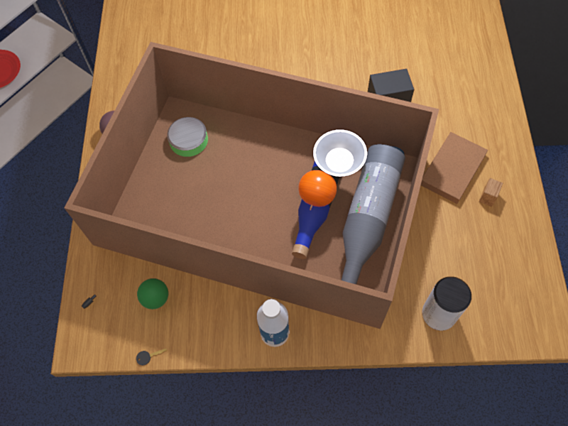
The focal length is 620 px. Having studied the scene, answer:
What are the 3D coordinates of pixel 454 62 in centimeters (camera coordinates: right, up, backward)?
(39.9, 35.2, -144.7)

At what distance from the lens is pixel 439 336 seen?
116.4 cm

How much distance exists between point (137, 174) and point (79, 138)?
3.751 ft

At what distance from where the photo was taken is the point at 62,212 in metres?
2.220

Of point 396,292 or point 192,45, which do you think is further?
point 192,45

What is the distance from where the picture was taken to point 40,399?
1934 mm

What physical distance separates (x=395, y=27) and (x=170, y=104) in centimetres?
57.3

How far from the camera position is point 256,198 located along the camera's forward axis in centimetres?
129.9

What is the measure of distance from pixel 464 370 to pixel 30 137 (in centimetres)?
177.0

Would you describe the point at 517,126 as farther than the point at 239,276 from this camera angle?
Yes

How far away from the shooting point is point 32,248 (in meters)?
2.162

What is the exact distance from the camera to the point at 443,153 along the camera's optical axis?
131.4cm

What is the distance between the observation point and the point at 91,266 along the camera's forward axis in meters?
1.244

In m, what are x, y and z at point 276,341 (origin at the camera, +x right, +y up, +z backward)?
(-0.014, -0.233, -1.128)

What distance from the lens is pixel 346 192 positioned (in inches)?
51.20

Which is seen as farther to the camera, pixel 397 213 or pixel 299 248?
pixel 397 213

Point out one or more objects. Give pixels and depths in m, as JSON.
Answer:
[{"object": "box", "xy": [392, 84], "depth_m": 1.341}, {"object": "can", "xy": [187, 136], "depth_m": 1.330}, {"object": "bottle", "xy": [273, 323], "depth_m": 1.055}, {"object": "block", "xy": [490, 192], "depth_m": 1.246}]

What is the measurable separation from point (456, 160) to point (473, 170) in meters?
0.040
